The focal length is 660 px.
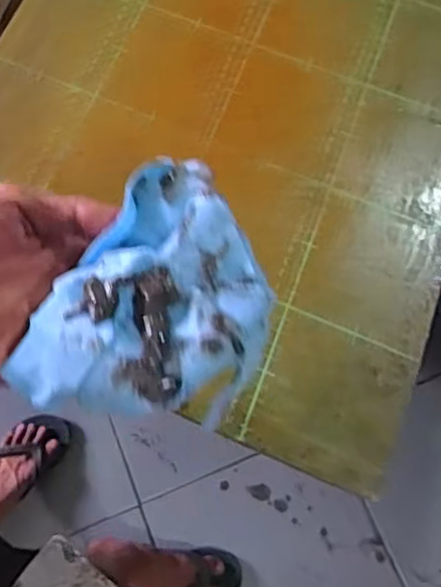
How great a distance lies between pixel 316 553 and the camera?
1.316 metres

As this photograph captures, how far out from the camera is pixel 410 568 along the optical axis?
127.9 cm

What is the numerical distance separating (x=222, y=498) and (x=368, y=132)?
0.958 meters

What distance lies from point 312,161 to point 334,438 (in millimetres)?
199

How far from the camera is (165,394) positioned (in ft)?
0.875

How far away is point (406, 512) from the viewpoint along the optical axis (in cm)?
128.5

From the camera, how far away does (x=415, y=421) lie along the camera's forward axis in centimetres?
129.7

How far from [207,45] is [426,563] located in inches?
41.67

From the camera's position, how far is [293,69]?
52.8cm

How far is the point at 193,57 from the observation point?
0.523 meters

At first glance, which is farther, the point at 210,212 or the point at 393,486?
the point at 393,486

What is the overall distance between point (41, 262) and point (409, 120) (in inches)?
13.38

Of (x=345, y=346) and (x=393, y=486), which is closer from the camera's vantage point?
(x=345, y=346)

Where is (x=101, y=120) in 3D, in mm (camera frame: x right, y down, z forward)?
(-95, -139, 507)

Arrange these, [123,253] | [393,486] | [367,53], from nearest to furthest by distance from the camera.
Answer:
[123,253] → [367,53] → [393,486]

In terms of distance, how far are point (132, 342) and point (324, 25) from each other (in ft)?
1.257

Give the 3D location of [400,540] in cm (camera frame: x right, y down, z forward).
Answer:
(30.9, 42.4, 129.0)

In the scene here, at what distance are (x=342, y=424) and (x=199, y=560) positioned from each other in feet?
2.832

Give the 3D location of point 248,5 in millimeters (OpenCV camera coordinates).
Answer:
(25, -246, 537)

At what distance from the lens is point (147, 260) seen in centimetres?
27.6

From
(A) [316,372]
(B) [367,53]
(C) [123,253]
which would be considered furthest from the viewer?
(B) [367,53]

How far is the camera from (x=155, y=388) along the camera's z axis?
0.876ft

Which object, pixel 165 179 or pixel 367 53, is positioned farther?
pixel 367 53
